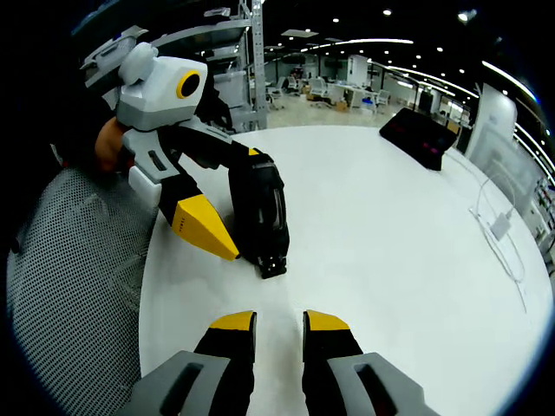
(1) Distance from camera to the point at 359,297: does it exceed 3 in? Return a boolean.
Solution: true
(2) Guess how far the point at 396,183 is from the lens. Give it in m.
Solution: Roughly 0.262 m from the viewpoint.
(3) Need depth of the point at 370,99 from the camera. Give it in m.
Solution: It's roughly 3.185 m from the lens.
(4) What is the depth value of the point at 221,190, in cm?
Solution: Its depth is about 28.4 cm.
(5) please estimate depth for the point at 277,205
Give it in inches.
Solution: 6.0 in or so.
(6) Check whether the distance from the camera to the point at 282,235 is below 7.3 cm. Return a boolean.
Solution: false
